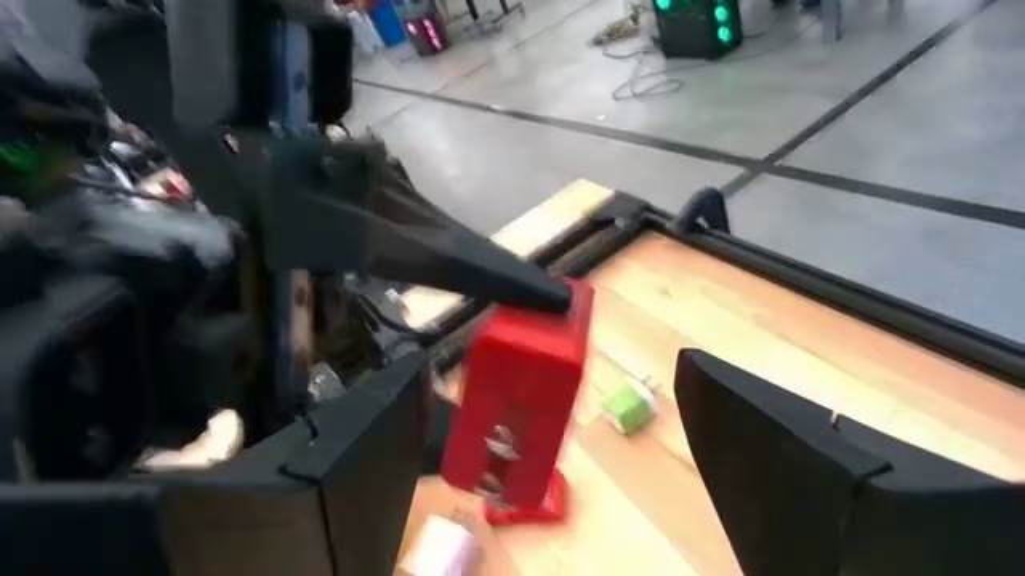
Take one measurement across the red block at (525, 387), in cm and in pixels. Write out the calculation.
True size ≈ 2.7 cm
Endpoints: (465, 369), (574, 402)
Apparent size = √((574 − 465)² + (402 − 369)²) = 114 px
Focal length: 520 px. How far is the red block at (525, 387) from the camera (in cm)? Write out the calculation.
Depth = focal length × true size / apparent size = 520 × 2.7 / 114 = 12.3 cm
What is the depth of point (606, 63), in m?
3.711
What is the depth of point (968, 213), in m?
1.547
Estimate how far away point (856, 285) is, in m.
0.434
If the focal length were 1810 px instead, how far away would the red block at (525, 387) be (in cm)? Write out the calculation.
Depth = focal length × true size / apparent size = 1810 × 2.7 / 114 = 42.9 cm
